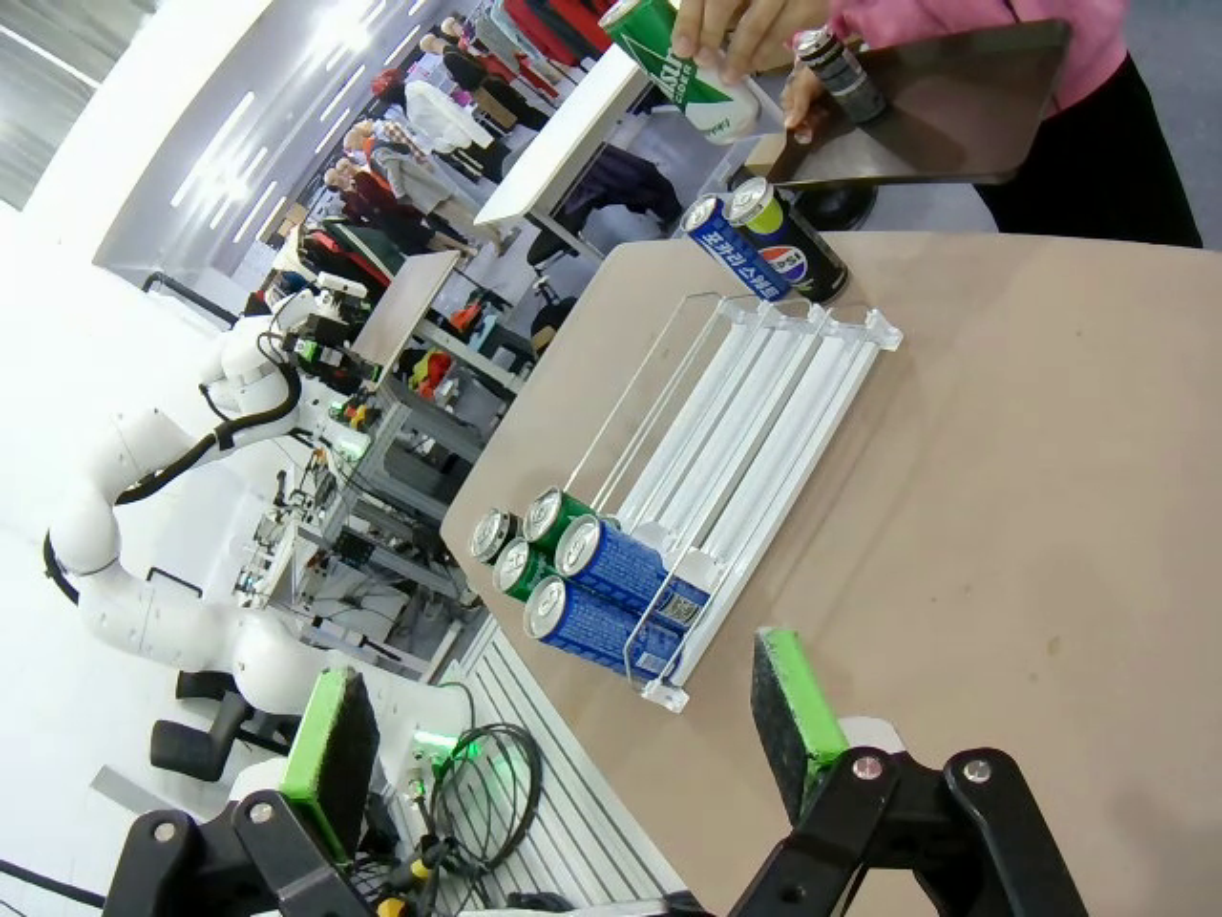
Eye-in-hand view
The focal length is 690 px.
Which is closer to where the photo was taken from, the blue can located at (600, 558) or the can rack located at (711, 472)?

the blue can

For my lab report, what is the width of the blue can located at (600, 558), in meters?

approximately 0.051 meters

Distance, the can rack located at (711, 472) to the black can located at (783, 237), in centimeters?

approximately 23.7 centimeters

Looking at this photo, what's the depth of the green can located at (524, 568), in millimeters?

approximately 581 millimeters

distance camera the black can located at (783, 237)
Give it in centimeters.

approximately 61.4 centimeters

